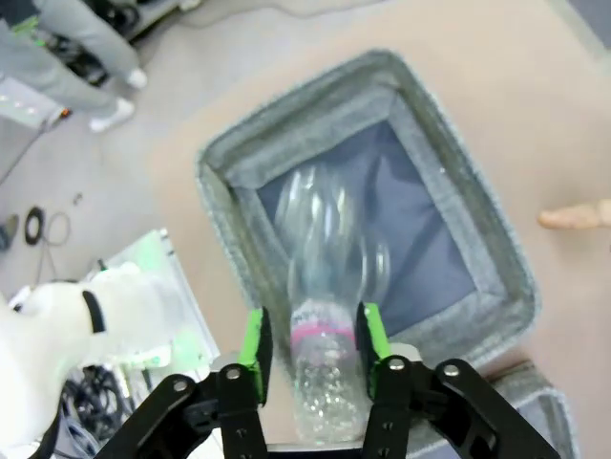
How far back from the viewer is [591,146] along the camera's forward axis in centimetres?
30.2

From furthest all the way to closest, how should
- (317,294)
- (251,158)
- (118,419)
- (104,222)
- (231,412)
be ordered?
(104,222), (118,419), (251,158), (317,294), (231,412)

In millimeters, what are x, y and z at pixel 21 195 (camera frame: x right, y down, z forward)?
(-1861, -270, 1746)

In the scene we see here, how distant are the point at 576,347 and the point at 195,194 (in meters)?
0.49

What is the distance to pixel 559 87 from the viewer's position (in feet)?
1.03

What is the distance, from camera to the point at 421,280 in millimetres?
334

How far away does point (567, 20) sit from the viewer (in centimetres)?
31.2

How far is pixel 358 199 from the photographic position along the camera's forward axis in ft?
1.17

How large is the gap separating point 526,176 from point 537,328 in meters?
0.17

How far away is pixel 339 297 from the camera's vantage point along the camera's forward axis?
0.31m

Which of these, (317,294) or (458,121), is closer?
(317,294)

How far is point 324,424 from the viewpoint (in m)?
0.23

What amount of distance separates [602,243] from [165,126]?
1615 millimetres

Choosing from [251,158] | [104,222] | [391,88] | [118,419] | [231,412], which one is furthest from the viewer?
[104,222]

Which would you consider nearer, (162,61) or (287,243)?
(287,243)

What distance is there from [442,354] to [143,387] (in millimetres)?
488

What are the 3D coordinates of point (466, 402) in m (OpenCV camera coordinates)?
(0.047, 0.048, 0.085)

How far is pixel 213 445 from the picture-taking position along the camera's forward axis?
516mm

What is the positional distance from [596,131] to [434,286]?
28.9 centimetres

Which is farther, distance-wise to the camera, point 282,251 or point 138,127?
point 138,127

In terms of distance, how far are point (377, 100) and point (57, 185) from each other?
1985 millimetres

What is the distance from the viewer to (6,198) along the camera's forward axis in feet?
5.91

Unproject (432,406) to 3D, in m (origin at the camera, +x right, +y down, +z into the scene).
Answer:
(0.041, 0.054, 0.096)
